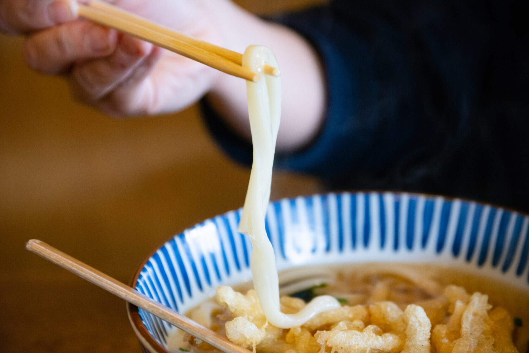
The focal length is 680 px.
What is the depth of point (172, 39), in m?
0.289
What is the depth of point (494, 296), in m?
0.347
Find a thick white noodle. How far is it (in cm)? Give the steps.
Pixel: (260, 191)
Edges: (254, 45), (279, 327)
Size in the image = √((279 − 254)² + (327 − 45)²) = 283 px
Actual size ≈ 12.5 cm
Distance = focal length × actual size / size in the image = 680 × 12.5 / 283 = 30.0 cm
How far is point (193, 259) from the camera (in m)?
0.342
